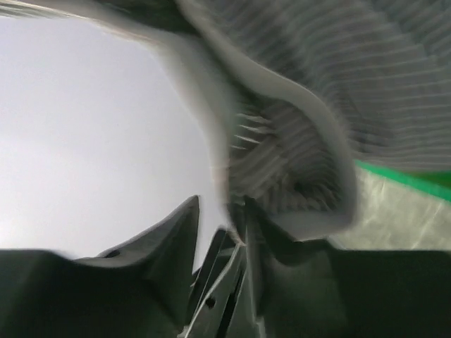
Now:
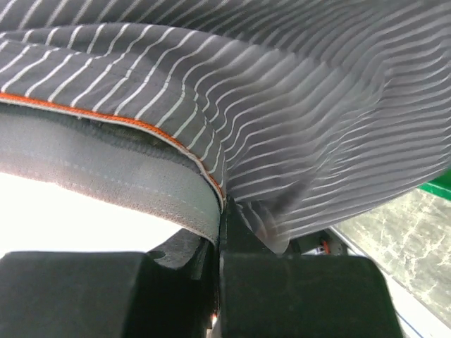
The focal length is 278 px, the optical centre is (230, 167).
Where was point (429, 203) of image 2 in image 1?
[433, 215]
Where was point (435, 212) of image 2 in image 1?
[439, 225]
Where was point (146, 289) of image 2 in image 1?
on the gripper
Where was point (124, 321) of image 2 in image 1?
on the gripper
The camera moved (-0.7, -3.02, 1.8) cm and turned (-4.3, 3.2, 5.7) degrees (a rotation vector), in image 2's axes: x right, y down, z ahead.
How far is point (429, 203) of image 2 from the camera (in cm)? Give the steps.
Same point in image 1: (433, 215)
Lens distortion: small
Corrected for the turn = (433, 215) rotated by (4.3, -3.2, -5.7) degrees = (411, 174)
Disparity in y = 174 - 203 = -29 px
Pixels from centre = 174 - 167 = 7 px
Depth = (focal length * move down - pixels from centre * move ahead) / disparity = (278 * (-3.02) - 7 * 1.8) / (-29) = (-839.56 - 12.6) / (-29) = -852.16 / (-29) = 29.4 cm
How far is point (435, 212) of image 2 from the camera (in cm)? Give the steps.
Same point in image 1: (439, 225)
Lens distortion: small
Corrected for the turn = (439, 225) rotated by (4.3, -3.2, -5.7) degrees = (417, 183)
Disparity in y = 183 - 212 = -29 px
Pixels from centre = 183 - 167 = 16 px
Depth = (focal length * move down - pixels from centre * move ahead) / disparity = (278 * (-3.02) - 16 * 1.8) / (-29) = (-839.56 - 28.8) / (-29) = -868.36 / (-29) = 29.9 cm
